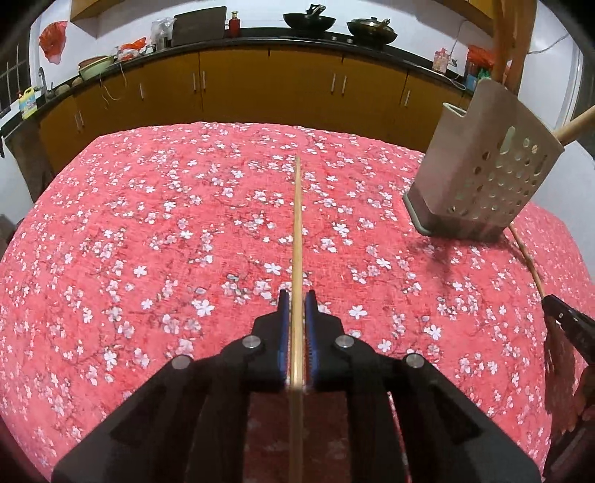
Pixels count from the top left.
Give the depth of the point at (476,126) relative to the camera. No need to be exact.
0.10 metres
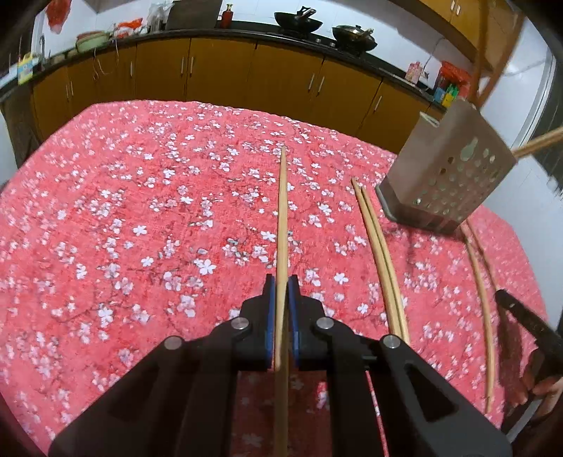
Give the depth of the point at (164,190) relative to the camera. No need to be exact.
0.15 metres
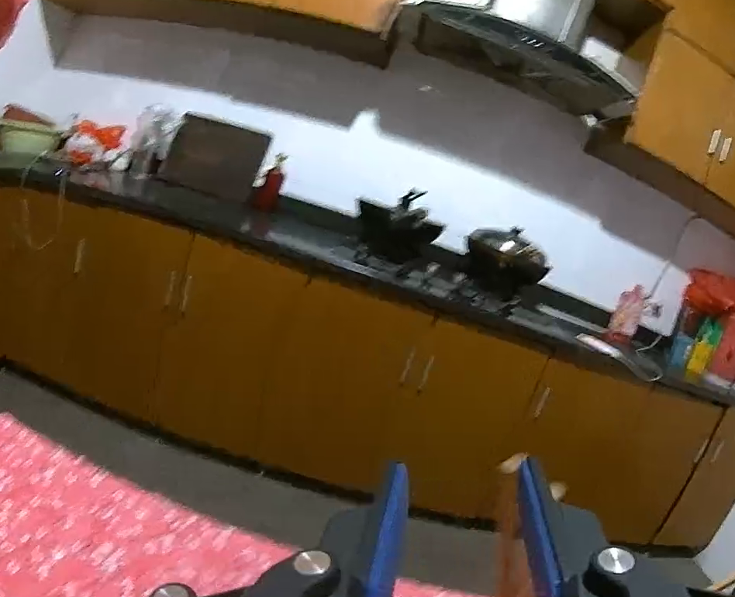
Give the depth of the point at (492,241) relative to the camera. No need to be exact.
1.58 metres
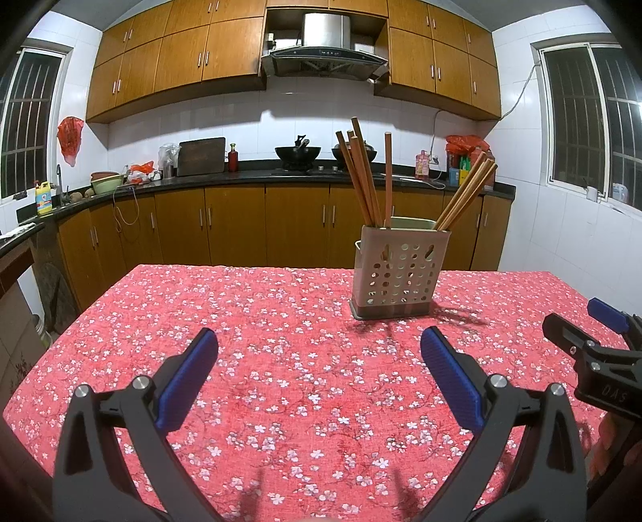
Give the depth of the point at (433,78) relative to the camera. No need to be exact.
1.35 metres
